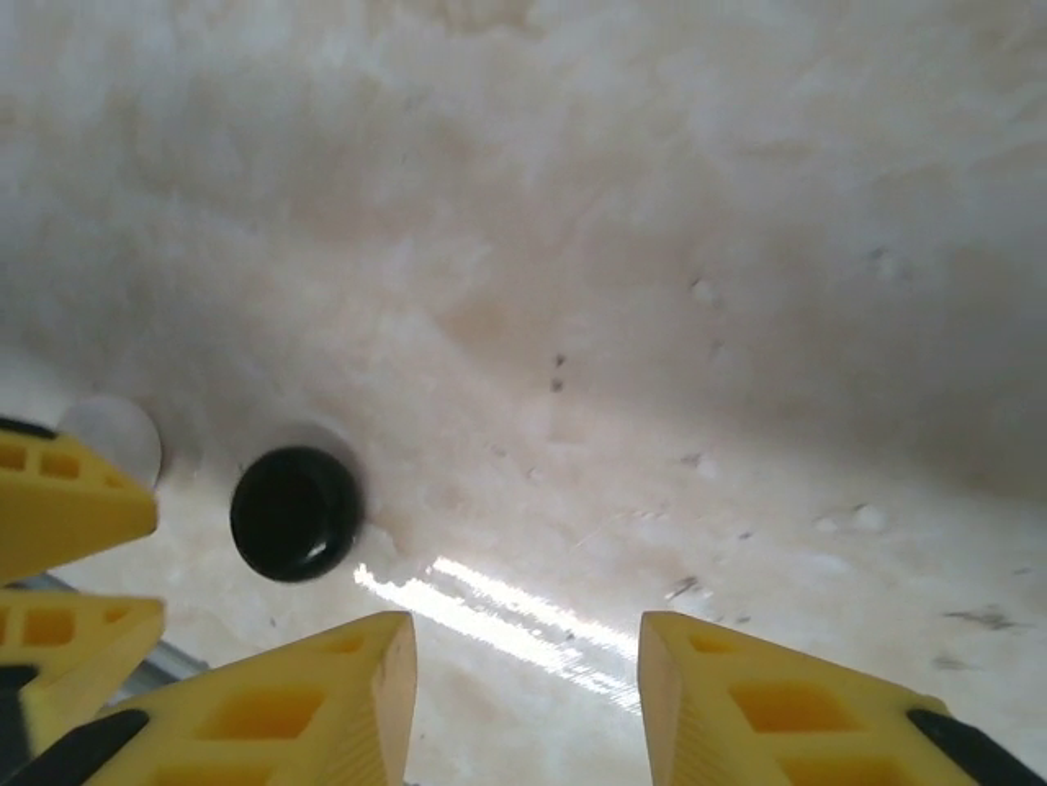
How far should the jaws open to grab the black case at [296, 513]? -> I'd estimate 4.9 cm.
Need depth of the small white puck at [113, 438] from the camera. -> Maybe 25.6 cm.
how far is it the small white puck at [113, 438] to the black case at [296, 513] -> My estimate is 9.3 cm.
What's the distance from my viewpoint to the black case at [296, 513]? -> It's roughly 22.6 cm from the lens.
